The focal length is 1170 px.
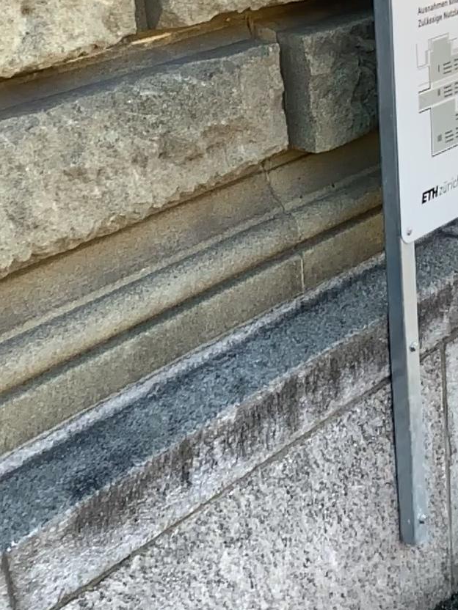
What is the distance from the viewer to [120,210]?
1.75 meters

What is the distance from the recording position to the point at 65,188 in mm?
1648

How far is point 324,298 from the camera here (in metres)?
2.13

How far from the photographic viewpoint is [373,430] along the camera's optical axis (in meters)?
2.14

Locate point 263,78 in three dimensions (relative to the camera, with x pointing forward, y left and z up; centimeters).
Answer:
(191, -6, 38)

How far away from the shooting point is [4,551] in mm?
1571

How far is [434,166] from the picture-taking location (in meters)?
2.04

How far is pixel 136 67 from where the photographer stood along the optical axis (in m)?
1.77

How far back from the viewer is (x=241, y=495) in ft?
6.26

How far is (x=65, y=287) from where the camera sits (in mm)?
1760
